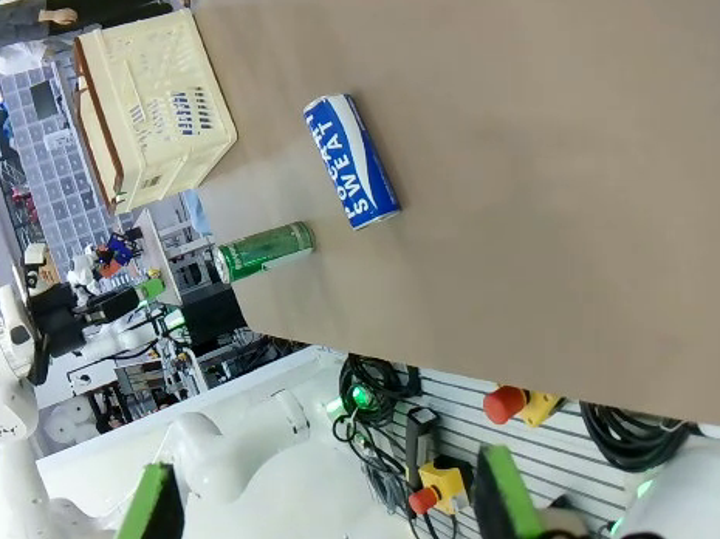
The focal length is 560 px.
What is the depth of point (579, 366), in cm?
38.4
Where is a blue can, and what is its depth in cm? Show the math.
Location: (350, 164)
Edge pixels: (323, 96), (377, 220)
Size in the image = √((377 − 323)² + (220 − 96)²) = 135 px
Actual size ≈ 12.9 cm
Depth = focal length × actual size ÷ size in the image = 560 × 12.9 ÷ 135 = 53.5 cm
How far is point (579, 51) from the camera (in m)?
0.29
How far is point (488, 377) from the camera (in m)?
0.50
